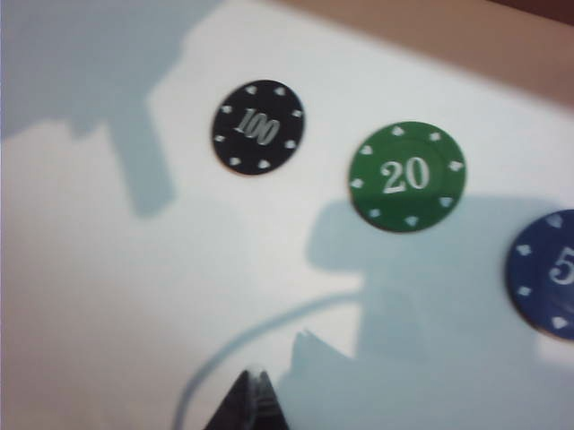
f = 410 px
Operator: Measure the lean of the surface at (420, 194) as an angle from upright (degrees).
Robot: roughly 89 degrees
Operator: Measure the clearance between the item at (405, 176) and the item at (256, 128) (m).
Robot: roughly 0.022 m
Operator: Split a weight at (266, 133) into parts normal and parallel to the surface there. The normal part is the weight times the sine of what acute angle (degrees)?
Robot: roughly 89 degrees
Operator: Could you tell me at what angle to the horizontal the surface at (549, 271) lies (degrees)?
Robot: roughly 1 degree
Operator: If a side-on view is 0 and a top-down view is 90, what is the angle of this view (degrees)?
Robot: roughly 70 degrees
